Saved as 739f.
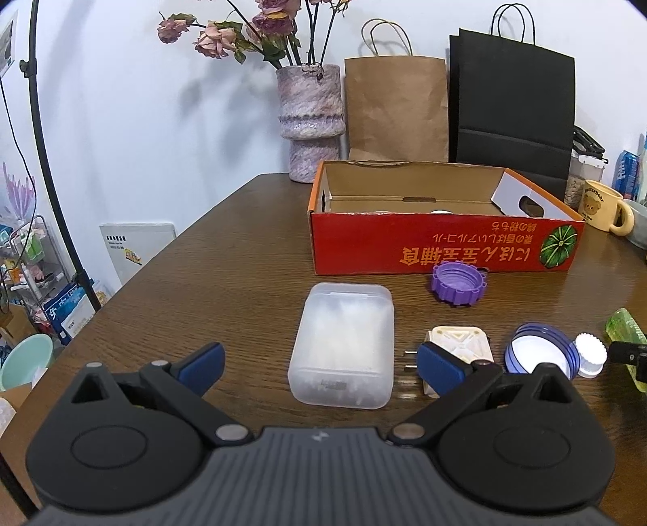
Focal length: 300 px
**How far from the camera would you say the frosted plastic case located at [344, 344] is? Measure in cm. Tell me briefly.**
Maybe 18.4 cm.

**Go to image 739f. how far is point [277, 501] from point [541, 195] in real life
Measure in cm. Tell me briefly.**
About 47.0 cm, straight-line.

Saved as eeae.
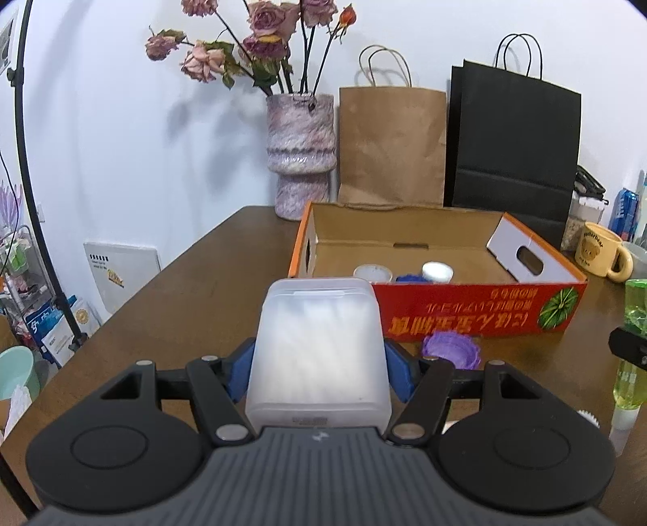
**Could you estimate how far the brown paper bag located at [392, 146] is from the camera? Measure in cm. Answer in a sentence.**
It's roughly 51.5 cm from the lens.

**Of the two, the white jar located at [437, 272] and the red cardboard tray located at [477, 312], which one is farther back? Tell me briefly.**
The white jar, by depth.

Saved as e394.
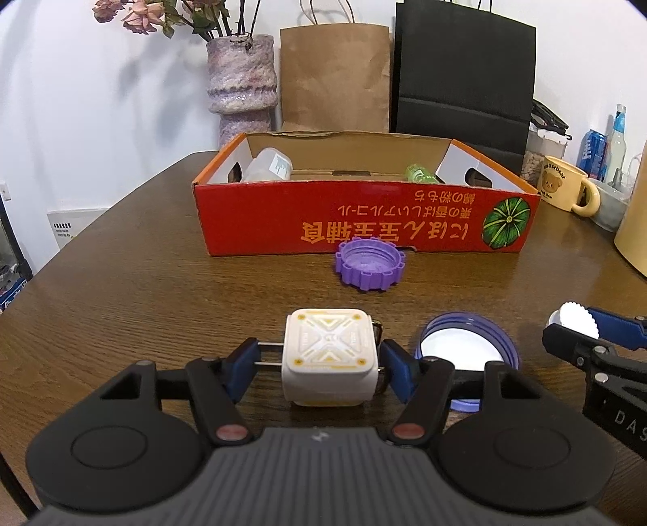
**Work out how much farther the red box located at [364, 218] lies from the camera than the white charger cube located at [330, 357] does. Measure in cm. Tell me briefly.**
by 12.4 cm

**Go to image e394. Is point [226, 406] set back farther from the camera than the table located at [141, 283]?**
no

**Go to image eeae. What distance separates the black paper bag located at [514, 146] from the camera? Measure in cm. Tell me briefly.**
Looks like 41.9 cm.

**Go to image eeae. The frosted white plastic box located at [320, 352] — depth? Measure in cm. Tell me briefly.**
Approximately 12.3 cm.

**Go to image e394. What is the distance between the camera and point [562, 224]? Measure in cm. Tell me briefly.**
Around 35.8 cm.

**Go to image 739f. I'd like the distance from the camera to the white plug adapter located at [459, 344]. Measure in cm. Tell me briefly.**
18.0 cm or so.

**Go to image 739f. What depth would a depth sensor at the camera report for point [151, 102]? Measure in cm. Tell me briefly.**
Depth: 66.7 cm.

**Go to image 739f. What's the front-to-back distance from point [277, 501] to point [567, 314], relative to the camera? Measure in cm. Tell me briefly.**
Something like 19.2 cm.

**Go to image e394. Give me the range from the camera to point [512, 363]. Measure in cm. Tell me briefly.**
Close to 16.1 cm.

